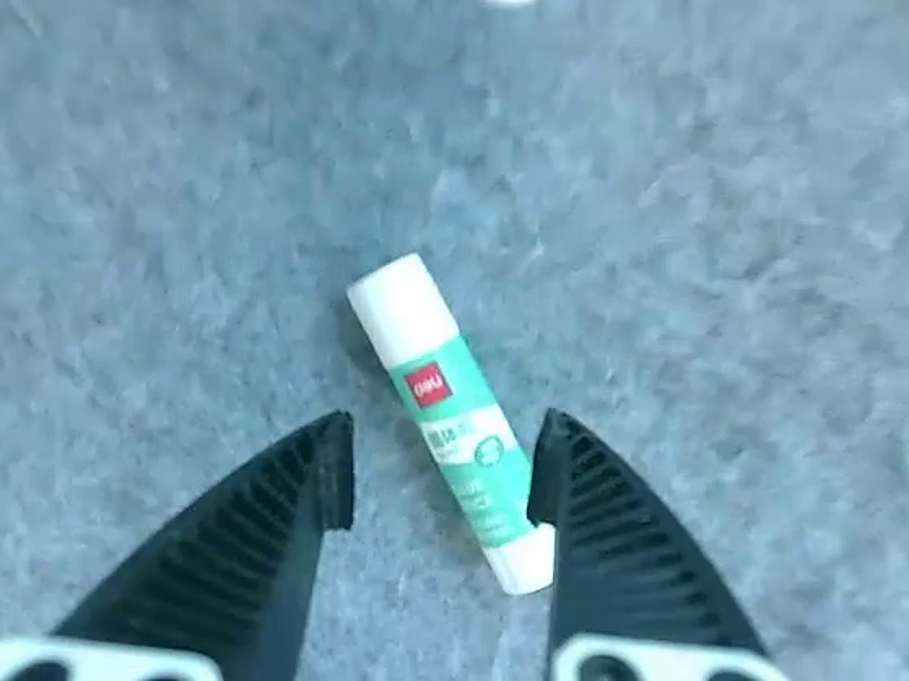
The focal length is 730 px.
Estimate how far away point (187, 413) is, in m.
0.18
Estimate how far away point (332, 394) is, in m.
0.18
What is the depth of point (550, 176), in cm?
18.7
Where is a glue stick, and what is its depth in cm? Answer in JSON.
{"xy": [399, 306], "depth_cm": 16.7}
